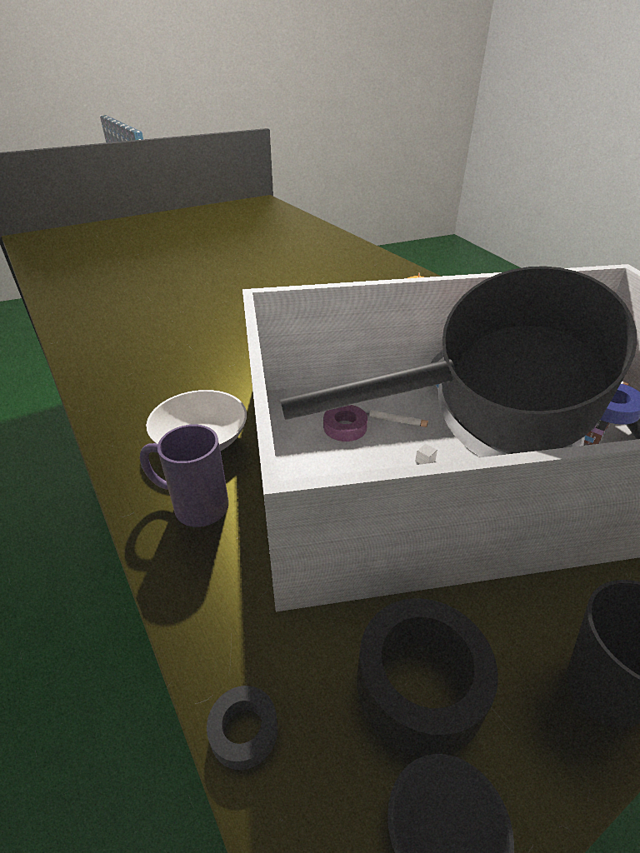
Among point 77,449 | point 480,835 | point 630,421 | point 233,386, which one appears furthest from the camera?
point 77,449

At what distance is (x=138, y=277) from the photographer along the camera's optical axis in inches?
45.80

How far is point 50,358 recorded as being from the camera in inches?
34.50

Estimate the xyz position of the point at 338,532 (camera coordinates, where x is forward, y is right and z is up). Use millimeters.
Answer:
(433, 16, -93)

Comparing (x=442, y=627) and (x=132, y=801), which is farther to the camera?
(x=132, y=801)

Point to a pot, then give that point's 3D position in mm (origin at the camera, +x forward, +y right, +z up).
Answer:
[516,361], at (562, 224, 75)

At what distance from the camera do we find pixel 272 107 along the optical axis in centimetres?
321.5

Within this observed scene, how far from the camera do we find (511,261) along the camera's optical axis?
3.80 metres

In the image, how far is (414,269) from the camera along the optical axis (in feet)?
3.96

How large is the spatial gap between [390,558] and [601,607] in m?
0.18

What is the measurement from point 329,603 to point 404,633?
0.276 ft

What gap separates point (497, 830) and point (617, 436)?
1.772 ft

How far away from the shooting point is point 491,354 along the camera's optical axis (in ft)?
1.89

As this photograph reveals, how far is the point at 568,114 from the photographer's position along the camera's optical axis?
10.033 ft

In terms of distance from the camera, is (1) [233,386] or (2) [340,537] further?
(1) [233,386]

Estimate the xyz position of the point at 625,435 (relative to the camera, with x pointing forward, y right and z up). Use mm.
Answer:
(707, 438, -13)

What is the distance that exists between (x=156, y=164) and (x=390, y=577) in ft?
4.95

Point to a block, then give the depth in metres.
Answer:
(426,455), 0.644 metres

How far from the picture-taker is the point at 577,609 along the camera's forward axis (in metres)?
0.50
